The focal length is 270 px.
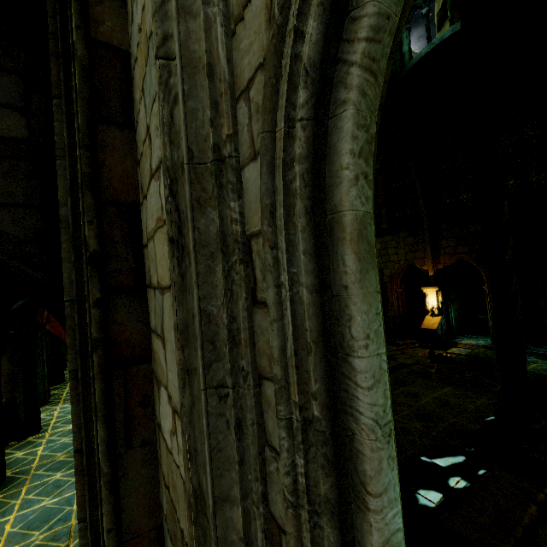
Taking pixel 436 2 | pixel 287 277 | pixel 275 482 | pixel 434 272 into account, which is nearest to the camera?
pixel 287 277

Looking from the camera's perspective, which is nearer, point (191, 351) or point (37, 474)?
point (191, 351)

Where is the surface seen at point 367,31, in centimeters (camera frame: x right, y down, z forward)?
(31, -80, 90)

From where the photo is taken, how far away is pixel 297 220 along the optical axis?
103 centimetres

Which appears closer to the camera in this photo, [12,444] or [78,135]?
[78,135]

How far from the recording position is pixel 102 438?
2062 millimetres

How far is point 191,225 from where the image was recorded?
1.38 meters

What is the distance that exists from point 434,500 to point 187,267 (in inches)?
261

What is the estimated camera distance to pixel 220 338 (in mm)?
1399

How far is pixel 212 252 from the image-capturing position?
142 cm

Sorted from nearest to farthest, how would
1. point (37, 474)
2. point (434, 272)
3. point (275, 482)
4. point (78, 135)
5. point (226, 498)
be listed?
point (275, 482)
point (226, 498)
point (78, 135)
point (37, 474)
point (434, 272)

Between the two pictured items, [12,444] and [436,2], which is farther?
[436,2]

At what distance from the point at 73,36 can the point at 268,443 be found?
3.28m

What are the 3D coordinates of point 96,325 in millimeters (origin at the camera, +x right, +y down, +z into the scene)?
(-1355, 395, 2090)

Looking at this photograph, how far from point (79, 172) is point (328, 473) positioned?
2.58m

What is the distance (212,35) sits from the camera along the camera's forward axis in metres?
1.44

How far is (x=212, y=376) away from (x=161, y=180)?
3.65 feet

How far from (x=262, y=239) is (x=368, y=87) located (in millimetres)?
668

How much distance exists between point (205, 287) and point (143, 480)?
6.38 ft

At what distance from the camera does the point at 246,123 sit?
132 centimetres

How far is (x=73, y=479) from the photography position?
6234mm

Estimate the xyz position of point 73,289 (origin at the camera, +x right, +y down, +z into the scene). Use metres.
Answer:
(-1.56, 0.12, 2.14)

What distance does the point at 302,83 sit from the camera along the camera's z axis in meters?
0.97
